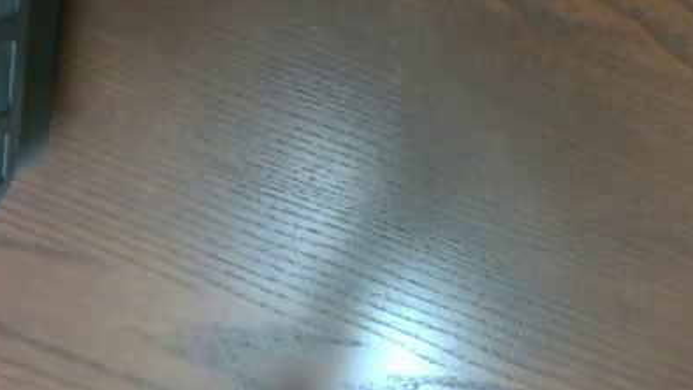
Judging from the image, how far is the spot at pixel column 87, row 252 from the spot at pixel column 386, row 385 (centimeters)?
17.2 centimeters
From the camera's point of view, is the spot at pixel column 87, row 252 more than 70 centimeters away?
nope
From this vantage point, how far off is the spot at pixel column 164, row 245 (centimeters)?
30.6 centimeters
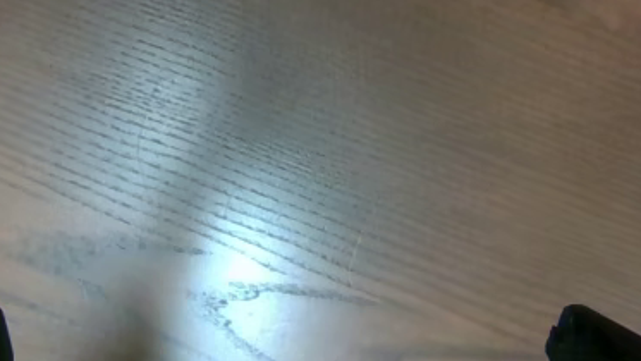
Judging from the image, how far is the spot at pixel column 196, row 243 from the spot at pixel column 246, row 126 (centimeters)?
7.5 centimeters
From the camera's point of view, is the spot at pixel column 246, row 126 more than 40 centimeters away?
nope
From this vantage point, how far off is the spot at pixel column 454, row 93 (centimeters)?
27.5 centimeters
